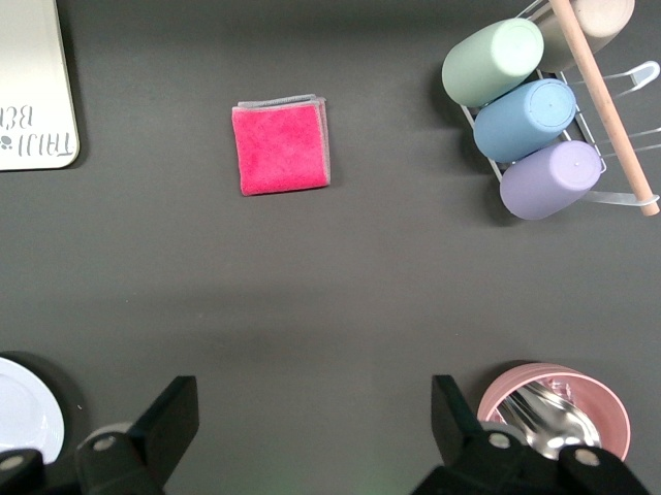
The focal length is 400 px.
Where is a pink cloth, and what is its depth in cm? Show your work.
Location: (281, 133)
Opposite edges: (277, 100), (288, 189)
Size in pixels = sqrt((288 - 277)^2 + (189 - 100)^2) = 90 px
Physical size: about 11.9 cm
Depth = focal length * physical size / size in pixels = 400 * 11.9 / 90 = 52.9 cm
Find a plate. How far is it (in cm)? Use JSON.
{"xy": [31, 413], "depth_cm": 62.4}
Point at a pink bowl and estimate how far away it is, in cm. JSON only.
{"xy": [595, 399], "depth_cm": 55.0}
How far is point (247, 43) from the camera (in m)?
0.526
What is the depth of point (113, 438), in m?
0.111
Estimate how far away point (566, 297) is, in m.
0.578
